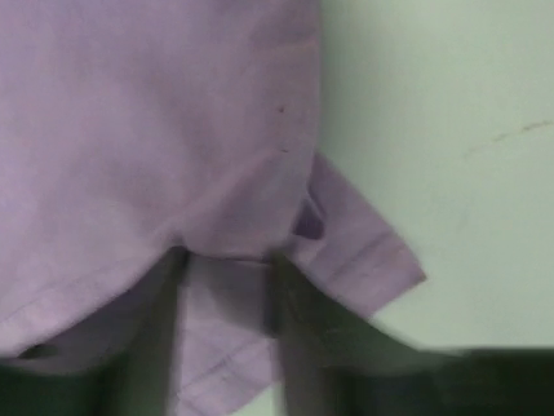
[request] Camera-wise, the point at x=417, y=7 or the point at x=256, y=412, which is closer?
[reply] The point at x=417, y=7, it seems.
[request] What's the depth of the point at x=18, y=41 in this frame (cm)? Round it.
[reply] I'd say 17 centimeters.
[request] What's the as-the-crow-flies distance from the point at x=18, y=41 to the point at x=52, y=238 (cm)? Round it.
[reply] Approximately 8 centimeters.
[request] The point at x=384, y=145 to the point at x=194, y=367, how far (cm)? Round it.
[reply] 11 centimeters
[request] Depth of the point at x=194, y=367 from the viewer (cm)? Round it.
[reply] Estimated at 20 centimeters.
